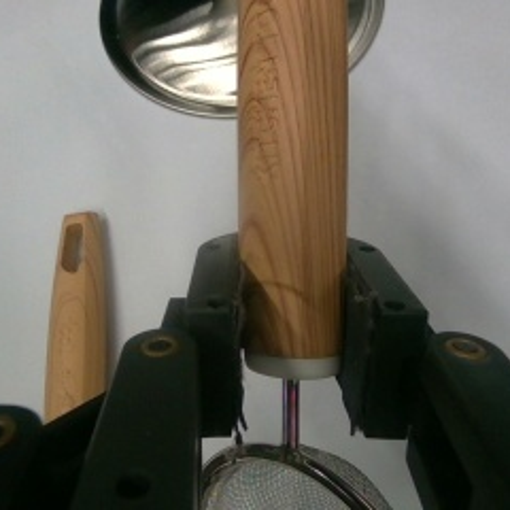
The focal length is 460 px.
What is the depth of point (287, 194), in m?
0.088
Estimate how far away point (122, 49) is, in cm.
23.6
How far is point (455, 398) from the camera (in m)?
0.061
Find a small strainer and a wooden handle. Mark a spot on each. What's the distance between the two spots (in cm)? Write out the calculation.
Small strainer: at (287, 474), depth ≈ 8.8 cm
Wooden handle: at (292, 103), depth ≈ 8.7 cm
Difference across the image ≈ 7.1 cm
Depth difference = 8.8 − 8.7 = 0.1 cm
Straight-line distance = √(difference across the image² + depth difference²) = √(7.1² + 0.1²) = 7.1 cm
